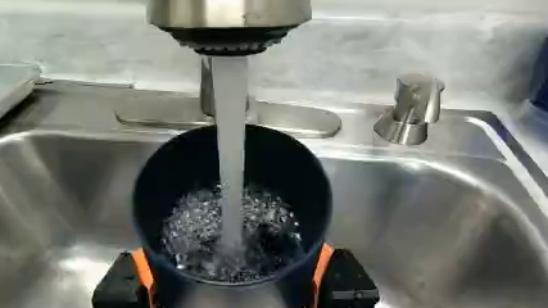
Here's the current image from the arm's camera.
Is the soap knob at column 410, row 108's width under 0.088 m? yes
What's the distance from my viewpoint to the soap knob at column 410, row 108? roughly 30.4 cm
